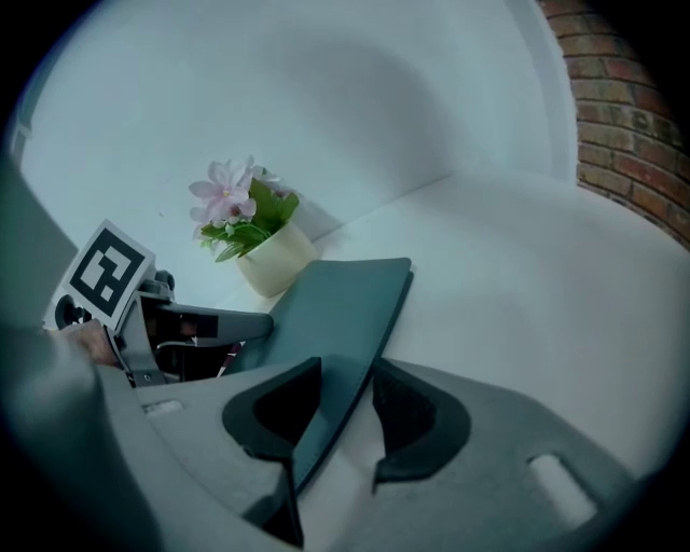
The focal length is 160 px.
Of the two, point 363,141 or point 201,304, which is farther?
point 201,304

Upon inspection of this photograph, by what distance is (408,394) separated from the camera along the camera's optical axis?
6.3 centimetres

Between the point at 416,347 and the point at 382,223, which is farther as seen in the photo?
the point at 382,223

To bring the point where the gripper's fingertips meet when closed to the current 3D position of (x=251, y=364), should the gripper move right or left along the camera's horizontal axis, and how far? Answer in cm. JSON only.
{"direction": "left", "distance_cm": 8.5}

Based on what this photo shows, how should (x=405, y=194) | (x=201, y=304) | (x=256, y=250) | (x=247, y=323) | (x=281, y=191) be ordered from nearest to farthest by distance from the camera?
(x=247, y=323)
(x=256, y=250)
(x=281, y=191)
(x=405, y=194)
(x=201, y=304)

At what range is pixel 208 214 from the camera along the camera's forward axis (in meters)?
0.135

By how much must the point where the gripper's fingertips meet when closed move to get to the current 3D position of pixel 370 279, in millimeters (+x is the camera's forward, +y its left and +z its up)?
(47, -31, 50)

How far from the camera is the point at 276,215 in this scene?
0.216 metres

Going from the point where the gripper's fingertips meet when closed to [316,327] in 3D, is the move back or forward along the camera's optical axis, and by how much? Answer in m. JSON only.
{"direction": "forward", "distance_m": 0.035}

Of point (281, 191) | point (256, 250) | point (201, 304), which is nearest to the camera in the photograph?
point (256, 250)

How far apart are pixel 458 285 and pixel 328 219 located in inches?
11.02

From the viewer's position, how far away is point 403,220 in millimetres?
247

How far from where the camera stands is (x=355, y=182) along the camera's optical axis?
303 mm

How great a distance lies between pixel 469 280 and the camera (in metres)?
0.121

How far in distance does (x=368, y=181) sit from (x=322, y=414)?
0.368 m

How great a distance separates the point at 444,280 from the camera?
13.4cm

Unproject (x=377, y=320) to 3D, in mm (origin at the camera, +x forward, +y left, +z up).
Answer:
(128, -27, -36)

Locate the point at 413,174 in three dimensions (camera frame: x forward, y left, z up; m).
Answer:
(0.309, -0.151, 0.225)

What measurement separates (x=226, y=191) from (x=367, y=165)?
261 millimetres

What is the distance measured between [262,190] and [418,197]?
278 millimetres

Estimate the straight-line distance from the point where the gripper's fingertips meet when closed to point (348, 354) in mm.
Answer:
18

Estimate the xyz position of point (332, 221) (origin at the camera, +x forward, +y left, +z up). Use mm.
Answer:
(339, 26, 118)

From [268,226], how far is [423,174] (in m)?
0.340

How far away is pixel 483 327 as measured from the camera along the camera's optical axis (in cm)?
9.1

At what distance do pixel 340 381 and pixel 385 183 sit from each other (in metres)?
0.353

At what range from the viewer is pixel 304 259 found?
0.791 ft
